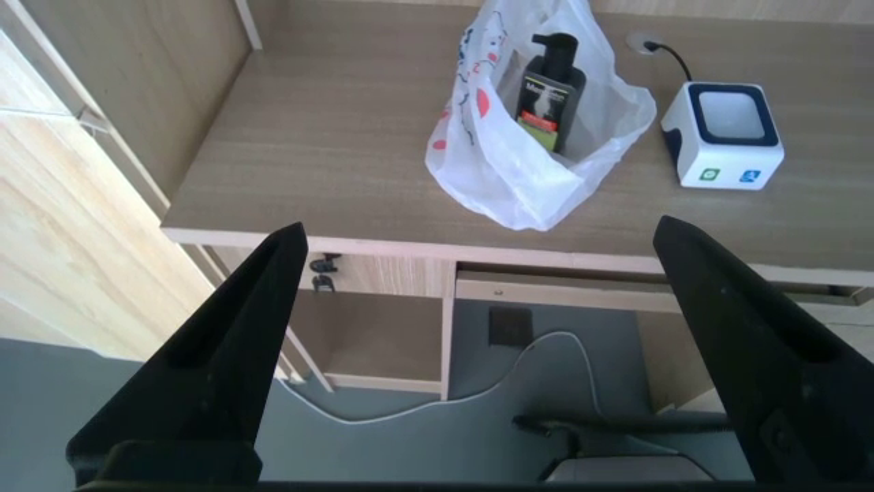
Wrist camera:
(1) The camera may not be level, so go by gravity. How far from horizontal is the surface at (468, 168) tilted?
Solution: approx. 11°
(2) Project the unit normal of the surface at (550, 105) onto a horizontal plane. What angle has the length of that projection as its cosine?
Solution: approx. 0°
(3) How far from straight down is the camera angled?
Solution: approx. 35°
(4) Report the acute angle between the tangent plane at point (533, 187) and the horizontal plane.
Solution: approx. 75°
